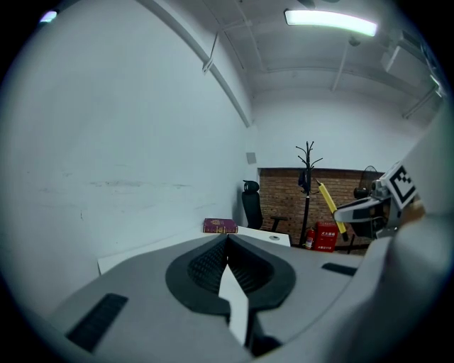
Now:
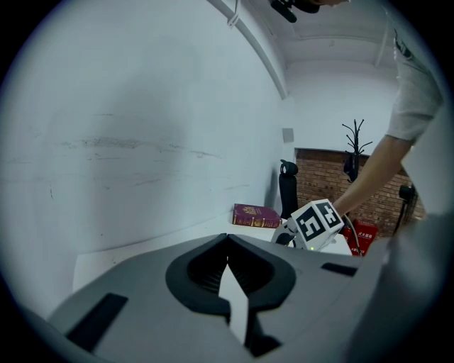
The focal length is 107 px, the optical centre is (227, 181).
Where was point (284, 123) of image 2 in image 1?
[247, 147]
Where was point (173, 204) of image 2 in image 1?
[162, 220]
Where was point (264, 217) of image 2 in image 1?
[225, 226]
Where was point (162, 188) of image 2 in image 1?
[155, 210]
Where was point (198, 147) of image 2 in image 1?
[177, 182]
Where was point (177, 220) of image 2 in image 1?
[165, 231]
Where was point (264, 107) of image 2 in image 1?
[228, 140]
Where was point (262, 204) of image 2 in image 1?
[230, 216]
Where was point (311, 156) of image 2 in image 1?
[272, 173]
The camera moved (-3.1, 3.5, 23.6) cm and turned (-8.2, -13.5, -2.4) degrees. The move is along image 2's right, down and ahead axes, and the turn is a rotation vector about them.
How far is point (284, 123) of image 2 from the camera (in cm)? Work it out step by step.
Match in image 1: (247, 147)
Lens distortion: too large to triangulate
Depth by eye ≈ 132.0 cm
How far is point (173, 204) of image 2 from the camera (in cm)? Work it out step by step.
Match in image 1: (162, 220)
Lens distortion: too large to triangulate
Depth by eye ≈ 33.8 cm
